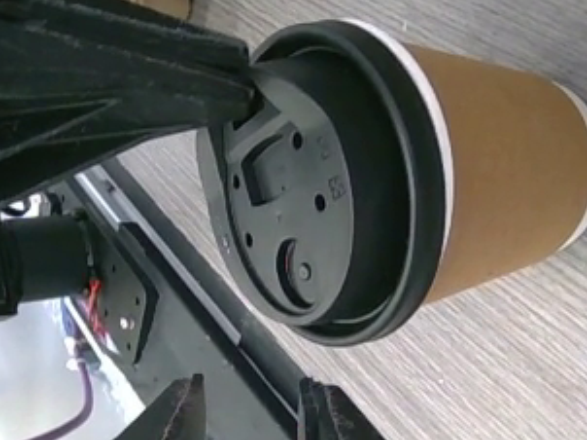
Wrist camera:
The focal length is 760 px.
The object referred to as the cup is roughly 11 cm long.
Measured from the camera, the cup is 18 cm away.
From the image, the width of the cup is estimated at 8 cm.
